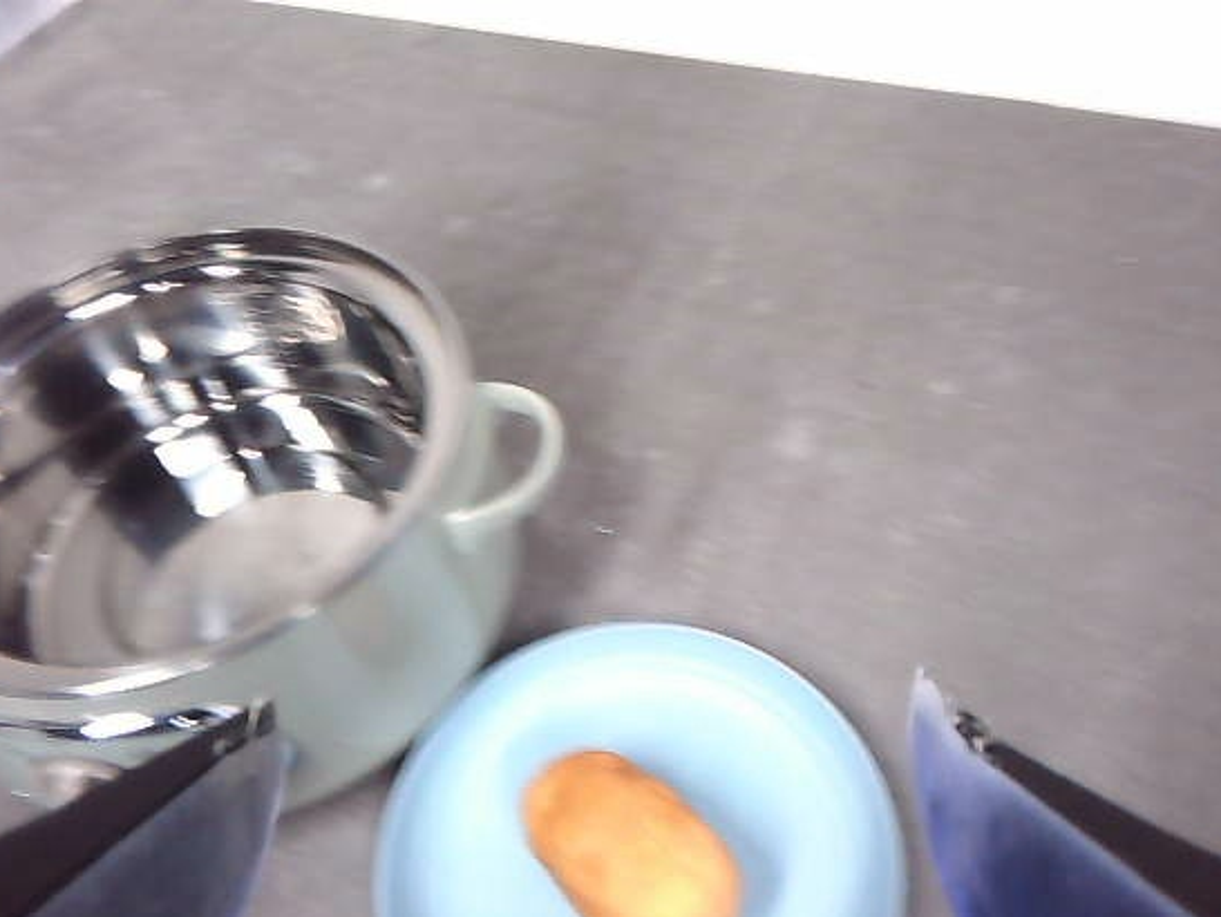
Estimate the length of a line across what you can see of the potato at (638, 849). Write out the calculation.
Real size ≈ 5.4 cm
Edge pixels: (578, 911), (685, 803)
Size in pixels = sqrt((685 - 578)^2 + (911 - 803)^2) = 152 px
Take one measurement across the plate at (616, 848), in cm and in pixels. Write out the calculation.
Real size ≈ 20.2 cm
Edge pixels: (379, 848), (902, 848)
Size in pixels = 902 - 379 = 523 px
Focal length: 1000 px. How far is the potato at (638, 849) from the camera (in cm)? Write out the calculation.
Depth = focal length * real size / size in pixels = 1000 * 5.4 / 152 = 35.5 cm
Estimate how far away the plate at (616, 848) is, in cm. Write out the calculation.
Depth = focal length * real size / size in pixels = 1000 * 20.2 / 523 = 38.6 cm
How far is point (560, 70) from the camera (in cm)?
76.3
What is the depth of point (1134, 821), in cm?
9.9
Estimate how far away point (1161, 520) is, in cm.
47.9
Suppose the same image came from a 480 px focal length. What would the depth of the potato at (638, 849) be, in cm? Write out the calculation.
Depth = focal length * real size / size in pixels = 480 * 5.4 / 152 = 17.1 cm
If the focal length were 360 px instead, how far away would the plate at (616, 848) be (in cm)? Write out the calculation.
Depth = focal length * real size / size in pixels = 360 * 20.2 / 523 = 13.9 cm
